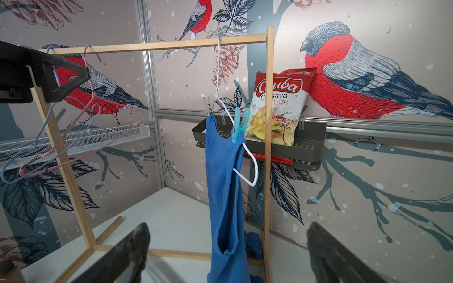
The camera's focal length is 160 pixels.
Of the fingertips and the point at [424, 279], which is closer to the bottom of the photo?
The point at [424, 279]
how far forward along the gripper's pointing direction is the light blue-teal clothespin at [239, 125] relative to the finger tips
Around 17 cm
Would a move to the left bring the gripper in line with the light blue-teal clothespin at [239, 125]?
No
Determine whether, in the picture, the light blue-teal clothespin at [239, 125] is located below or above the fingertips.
Above
